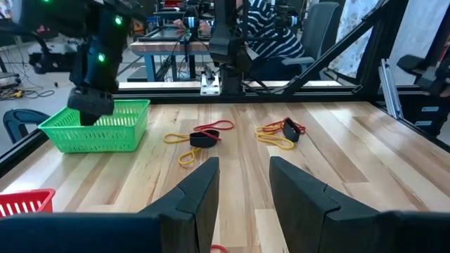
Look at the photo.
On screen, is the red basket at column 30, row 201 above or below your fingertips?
Below

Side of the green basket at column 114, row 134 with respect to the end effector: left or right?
Left

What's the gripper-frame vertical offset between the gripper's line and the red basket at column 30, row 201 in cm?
Down 9.4 cm

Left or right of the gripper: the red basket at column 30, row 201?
Left

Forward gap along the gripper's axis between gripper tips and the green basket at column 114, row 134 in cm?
24.5 cm

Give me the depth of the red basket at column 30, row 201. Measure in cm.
23.1 cm

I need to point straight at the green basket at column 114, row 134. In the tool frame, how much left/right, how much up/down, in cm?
Left 19.2 cm, then down 7.9 cm

